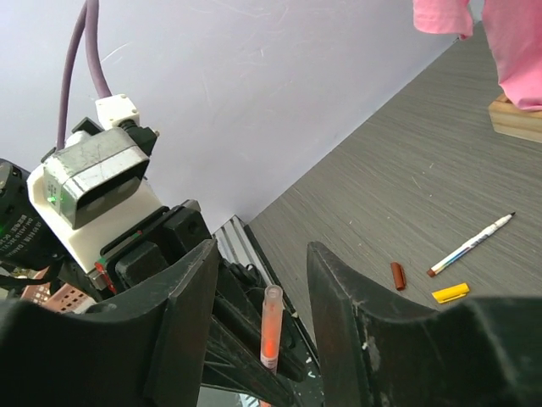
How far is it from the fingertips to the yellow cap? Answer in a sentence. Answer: The yellow cap is located 36 cm from the end effector's fingertips.
